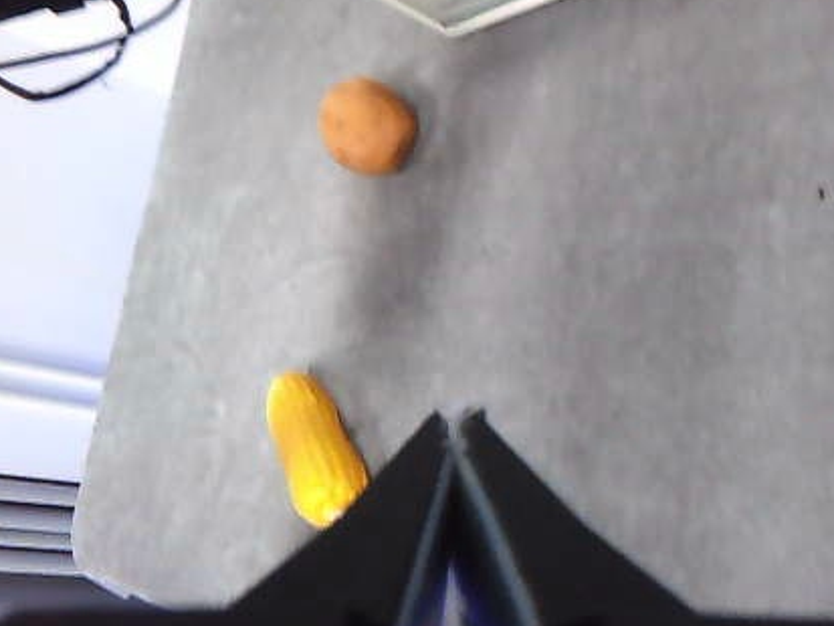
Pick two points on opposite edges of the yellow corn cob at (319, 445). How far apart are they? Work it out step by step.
Actual size ≈ 4.4 cm
Opposite edges: (282, 457), (347, 436)
Size in pixels = √((347 − 282)² + (457 − 436)²) = 68 px
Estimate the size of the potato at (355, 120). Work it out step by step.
Actual size ≈ 7.2 cm
Opposite edges: (322, 104), (411, 149)
Size in pixels = √((411 − 322)² + (149 − 104)²) = 100 px
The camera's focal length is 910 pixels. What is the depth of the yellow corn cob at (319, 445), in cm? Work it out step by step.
Depth = focal length × actual size ÷ size in pixels = 910 × 4.4 ÷ 68 = 58.9 cm
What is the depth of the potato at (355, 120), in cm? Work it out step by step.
Depth = focal length × actual size ÷ size in pixels = 910 × 7.2 ÷ 100 = 65.5 cm
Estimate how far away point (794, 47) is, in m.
0.435
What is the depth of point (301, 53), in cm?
80.4
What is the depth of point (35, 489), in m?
1.473
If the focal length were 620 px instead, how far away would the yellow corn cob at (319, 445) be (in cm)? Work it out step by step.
Depth = focal length × actual size ÷ size in pixels = 620 × 4.4 ÷ 68 = 40.1 cm
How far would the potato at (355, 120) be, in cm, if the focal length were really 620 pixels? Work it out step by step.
Depth = focal length × actual size ÷ size in pixels = 620 × 7.2 ÷ 100 = 44.6 cm
